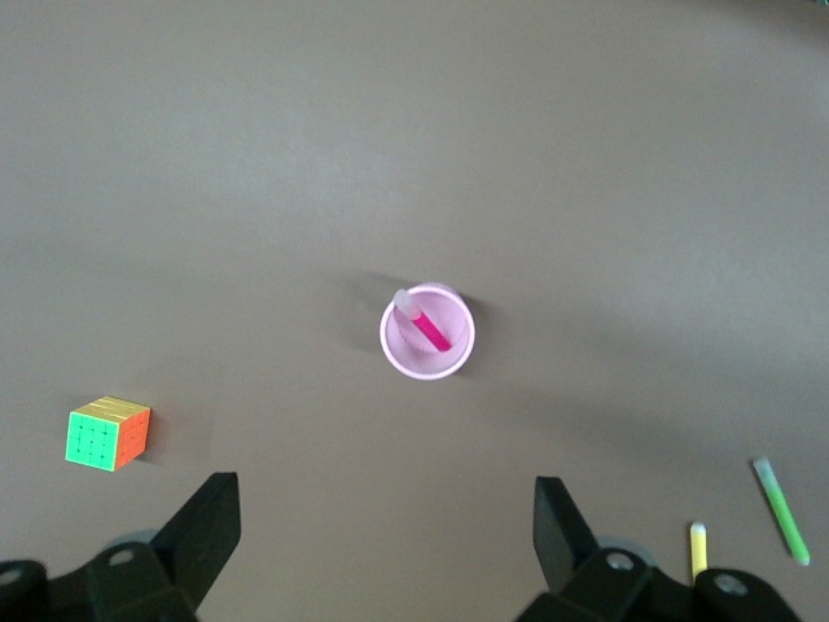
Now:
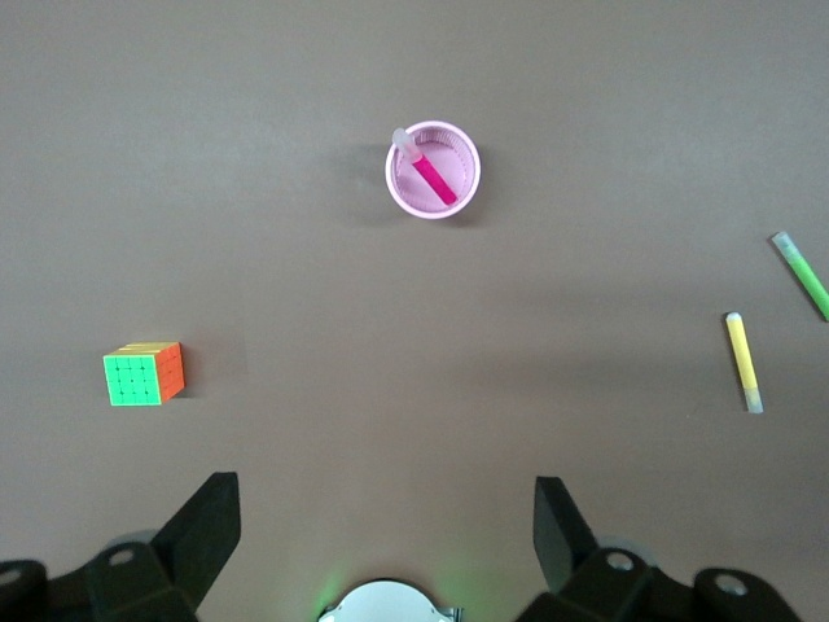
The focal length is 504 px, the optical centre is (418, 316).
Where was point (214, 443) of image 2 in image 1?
[158, 512]
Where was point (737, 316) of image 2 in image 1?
[702, 529]
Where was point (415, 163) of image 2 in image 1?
[412, 320]
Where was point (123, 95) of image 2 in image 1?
[160, 170]
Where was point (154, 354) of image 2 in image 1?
[120, 421]
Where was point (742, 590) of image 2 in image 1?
on the gripper
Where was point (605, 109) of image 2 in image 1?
[615, 299]
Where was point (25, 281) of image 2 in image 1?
[22, 313]
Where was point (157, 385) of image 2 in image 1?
[114, 451]
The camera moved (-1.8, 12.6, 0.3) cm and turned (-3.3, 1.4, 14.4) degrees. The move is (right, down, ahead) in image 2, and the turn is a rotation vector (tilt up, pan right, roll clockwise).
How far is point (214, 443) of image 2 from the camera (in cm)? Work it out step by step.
Same point in image 1: (158, 512)
Lens distortion: small
Without the rotation = (158, 512) rotated by (3.3, -1.4, -14.4) degrees = (202, 540)
Disparity in y = 540 - 443 = 97 px
Pixels from centre = 540 - 316 = 224 px
Depth = (focal length · move down - pixels from centre · move ahead) / disparity = (504 · 12.6 - 224 · 0.3) / 97 = (6350.4 - 67.2) / 97 = 6283.2 / 97 = 64.8 cm
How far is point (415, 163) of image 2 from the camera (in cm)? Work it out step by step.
Same point in image 1: (412, 320)
Lens distortion: small
Without the rotation = (412, 320) rotated by (3.3, -1.4, -14.4) degrees = (397, 294)
Disparity in y = 294 - 163 = 131 px
Pixels from centre = 294 - 316 = -22 px
Depth = (focal length · move down - pixels from centre · move ahead) / disparity = (504 · 12.6 - (-22) · 0.3) / 131 = (6350.4 - (-6.6)) / 131 = 6357 / 131 = 48.5 cm
